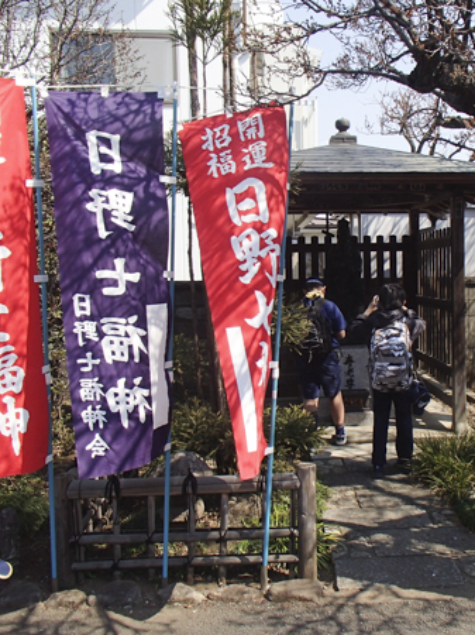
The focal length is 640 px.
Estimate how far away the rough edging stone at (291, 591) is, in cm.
442.6
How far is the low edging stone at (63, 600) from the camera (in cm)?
430.5
